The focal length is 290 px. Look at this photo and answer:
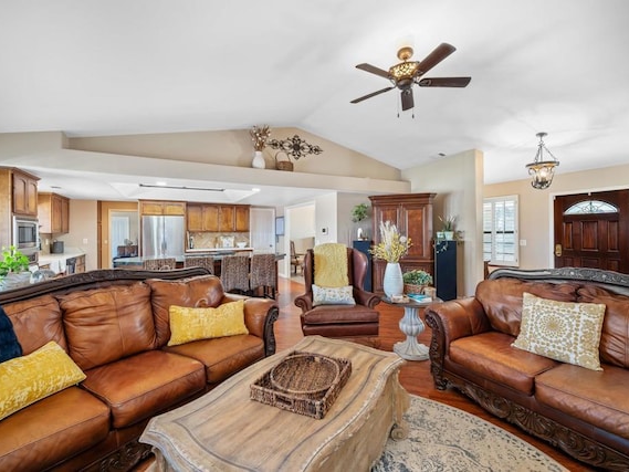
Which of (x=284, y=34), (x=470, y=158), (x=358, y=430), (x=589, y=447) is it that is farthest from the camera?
(x=470, y=158)

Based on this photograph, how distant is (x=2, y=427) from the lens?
1.30 metres

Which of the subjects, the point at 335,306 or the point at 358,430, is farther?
the point at 335,306

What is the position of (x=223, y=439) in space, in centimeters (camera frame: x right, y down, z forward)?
(-36, 81, 116)

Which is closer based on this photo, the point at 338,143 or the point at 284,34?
the point at 284,34

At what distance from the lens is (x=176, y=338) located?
228 cm

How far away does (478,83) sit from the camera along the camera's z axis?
11.1ft

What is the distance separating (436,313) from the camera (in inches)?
96.8

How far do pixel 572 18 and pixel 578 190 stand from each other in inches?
181

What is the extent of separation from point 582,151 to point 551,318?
432cm

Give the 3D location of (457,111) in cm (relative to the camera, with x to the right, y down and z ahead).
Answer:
(192, -168, 397)

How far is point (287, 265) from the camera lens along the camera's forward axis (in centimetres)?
820

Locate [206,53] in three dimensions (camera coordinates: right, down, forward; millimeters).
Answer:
(-918, -1541, 2483)

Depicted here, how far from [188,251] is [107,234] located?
7.06 feet

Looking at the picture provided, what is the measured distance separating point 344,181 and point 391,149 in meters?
1.08

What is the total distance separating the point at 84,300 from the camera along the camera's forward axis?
2.04 m

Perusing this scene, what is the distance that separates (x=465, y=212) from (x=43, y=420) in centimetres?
559

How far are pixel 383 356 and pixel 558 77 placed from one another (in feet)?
11.2

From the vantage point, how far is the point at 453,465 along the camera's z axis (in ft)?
5.46

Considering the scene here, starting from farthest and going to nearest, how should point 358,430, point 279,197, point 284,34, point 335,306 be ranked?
point 279,197 → point 335,306 → point 284,34 → point 358,430

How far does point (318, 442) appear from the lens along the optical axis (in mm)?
1148

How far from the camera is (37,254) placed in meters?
4.16
